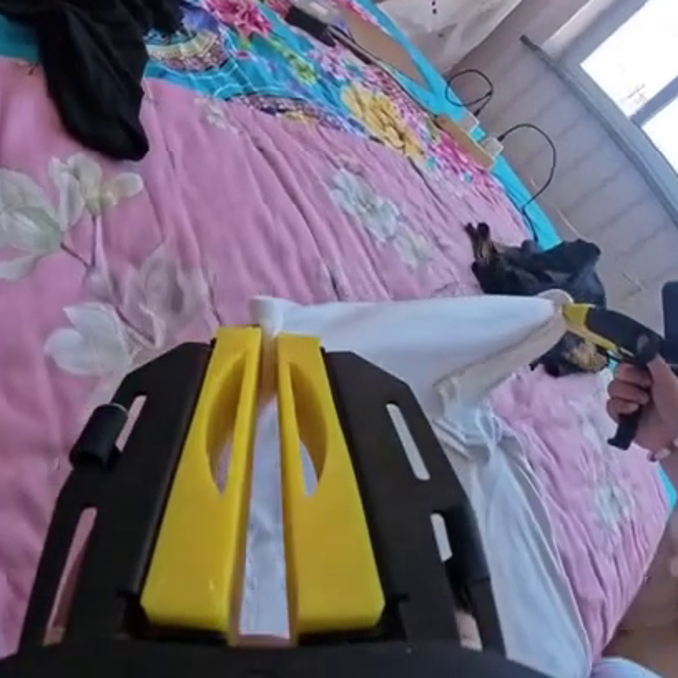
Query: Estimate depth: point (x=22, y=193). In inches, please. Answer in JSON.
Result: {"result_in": 12.5}
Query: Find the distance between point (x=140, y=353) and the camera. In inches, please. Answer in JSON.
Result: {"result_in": 13.2}
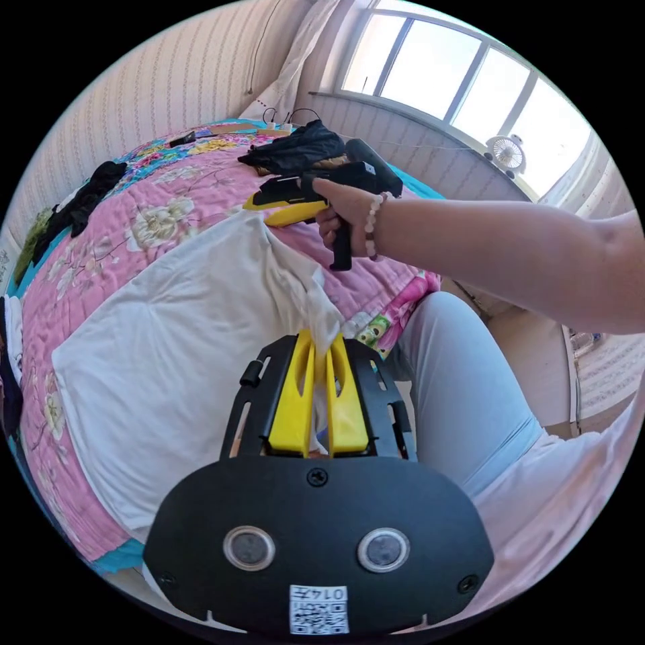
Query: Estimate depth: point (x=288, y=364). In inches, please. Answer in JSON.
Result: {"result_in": 3.6}
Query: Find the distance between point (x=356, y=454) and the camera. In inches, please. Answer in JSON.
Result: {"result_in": 2.4}
